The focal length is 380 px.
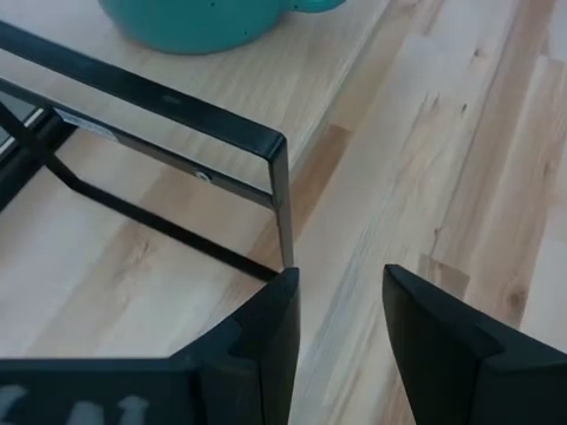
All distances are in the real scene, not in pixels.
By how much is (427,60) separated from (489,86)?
67 millimetres

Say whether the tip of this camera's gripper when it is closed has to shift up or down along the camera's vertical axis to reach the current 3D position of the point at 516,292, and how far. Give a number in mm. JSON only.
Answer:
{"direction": "down", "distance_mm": 40}

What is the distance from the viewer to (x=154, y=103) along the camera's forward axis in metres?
0.135

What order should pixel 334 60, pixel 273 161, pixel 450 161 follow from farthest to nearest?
pixel 450 161, pixel 334 60, pixel 273 161

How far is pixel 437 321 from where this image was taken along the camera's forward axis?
70 millimetres

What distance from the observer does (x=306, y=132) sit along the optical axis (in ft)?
0.543

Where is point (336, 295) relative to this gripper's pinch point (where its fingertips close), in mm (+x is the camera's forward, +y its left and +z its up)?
(174, -23, -42)

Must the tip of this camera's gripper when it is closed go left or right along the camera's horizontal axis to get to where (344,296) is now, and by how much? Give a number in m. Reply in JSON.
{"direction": "right", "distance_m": 0.029}

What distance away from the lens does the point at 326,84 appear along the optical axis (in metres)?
0.177

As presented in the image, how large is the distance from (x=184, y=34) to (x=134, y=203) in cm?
18.2

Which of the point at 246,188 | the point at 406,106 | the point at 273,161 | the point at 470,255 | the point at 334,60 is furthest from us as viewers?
the point at 406,106

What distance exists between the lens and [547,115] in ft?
1.149

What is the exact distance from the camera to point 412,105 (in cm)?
36.1

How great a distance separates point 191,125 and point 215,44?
0.229 feet

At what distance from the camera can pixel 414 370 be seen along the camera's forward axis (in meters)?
0.082

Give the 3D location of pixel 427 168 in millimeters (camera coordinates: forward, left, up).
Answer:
(329, -126, 39)

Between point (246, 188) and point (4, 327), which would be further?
point (4, 327)

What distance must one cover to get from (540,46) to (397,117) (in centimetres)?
19.1

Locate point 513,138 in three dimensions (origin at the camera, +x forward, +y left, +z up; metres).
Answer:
(0.340, -0.212, 0.068)

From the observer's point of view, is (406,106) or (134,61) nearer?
(134,61)

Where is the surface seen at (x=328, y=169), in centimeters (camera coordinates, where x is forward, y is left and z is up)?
(33.2, -4.0, 3.7)

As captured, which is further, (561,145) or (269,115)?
(561,145)

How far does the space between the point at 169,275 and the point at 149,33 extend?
176mm

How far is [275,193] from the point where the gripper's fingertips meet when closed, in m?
0.050

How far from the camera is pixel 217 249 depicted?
0.989 ft

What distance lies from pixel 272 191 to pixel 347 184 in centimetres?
19.0

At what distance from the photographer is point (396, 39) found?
40.0cm
